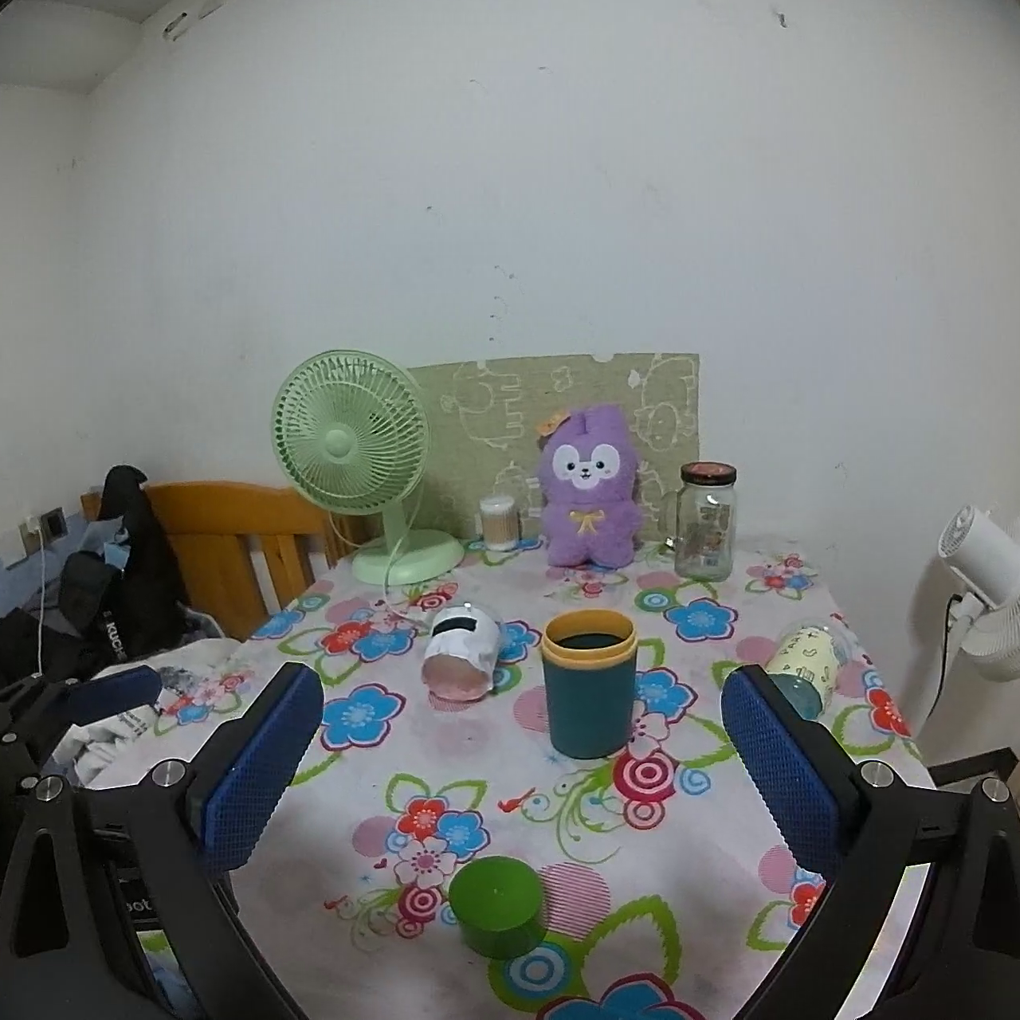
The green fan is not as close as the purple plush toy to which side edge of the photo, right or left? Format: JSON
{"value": "right"}

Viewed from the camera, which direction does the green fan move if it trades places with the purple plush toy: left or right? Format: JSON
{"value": "right"}

